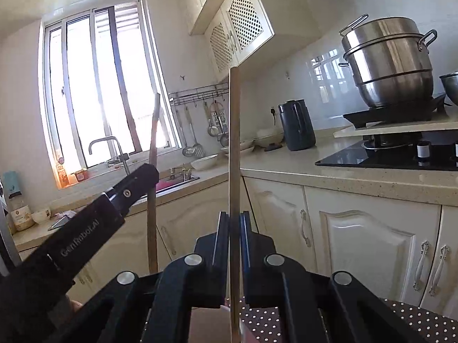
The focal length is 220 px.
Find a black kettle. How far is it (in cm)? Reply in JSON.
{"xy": [298, 132], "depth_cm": 95.2}
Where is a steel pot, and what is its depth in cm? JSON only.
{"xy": [386, 53], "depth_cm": 40.8}
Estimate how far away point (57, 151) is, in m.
1.167
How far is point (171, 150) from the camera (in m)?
1.458
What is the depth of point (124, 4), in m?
1.306
